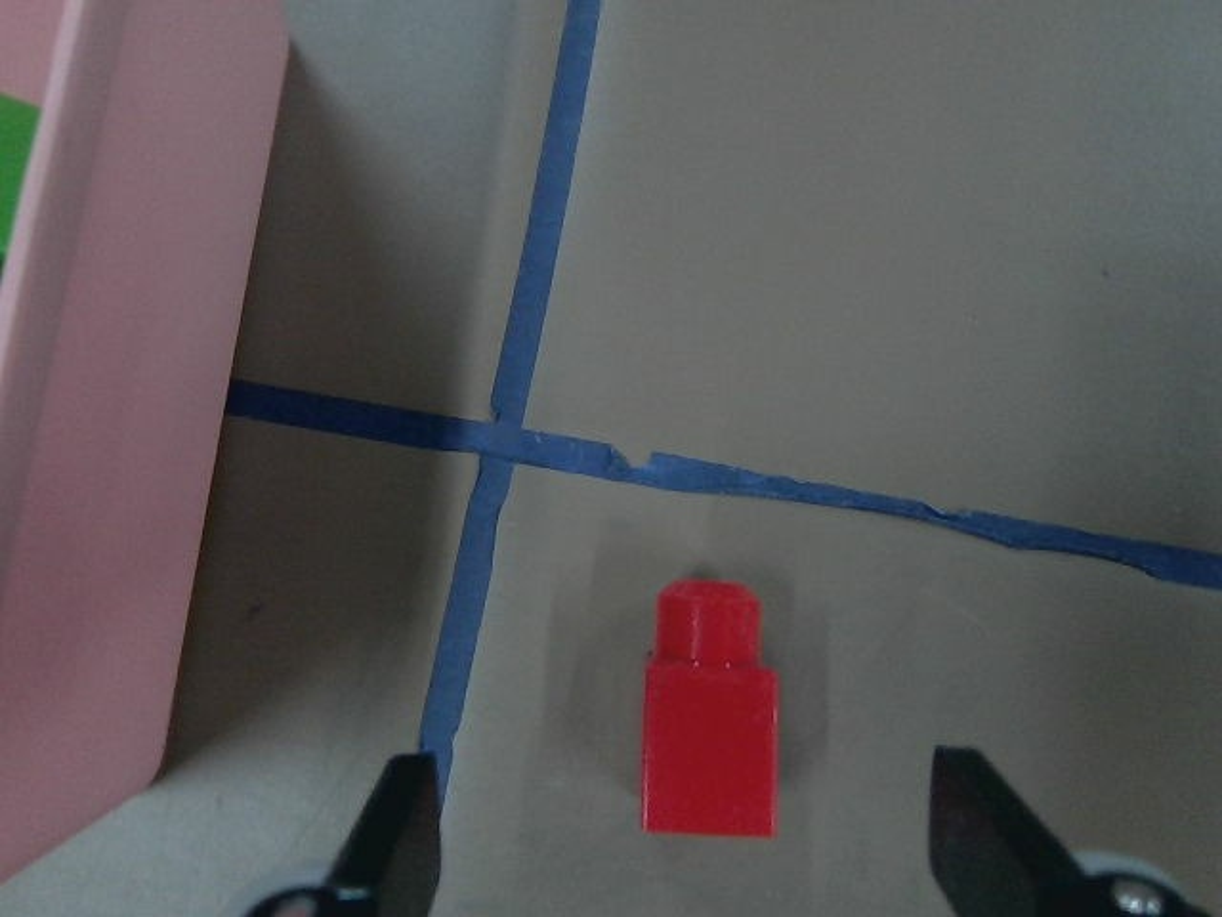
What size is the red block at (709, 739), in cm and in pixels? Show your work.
True size: about 6.0 cm
Opposite edges: (708, 833), (712, 581)
Apparent size = sqrt((712 - 708)^2 + (833 - 581)^2) = 252 px
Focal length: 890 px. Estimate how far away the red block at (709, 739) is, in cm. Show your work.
Distance from the camera = focal length * true size / apparent size = 890 * 6.0 / 252 = 21.2 cm
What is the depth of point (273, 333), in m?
0.250
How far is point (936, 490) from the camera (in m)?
0.245
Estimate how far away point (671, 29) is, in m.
0.264
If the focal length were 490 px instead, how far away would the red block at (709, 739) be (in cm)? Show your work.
Distance from the camera = focal length * true size / apparent size = 490 * 6.0 / 252 = 11.7 cm
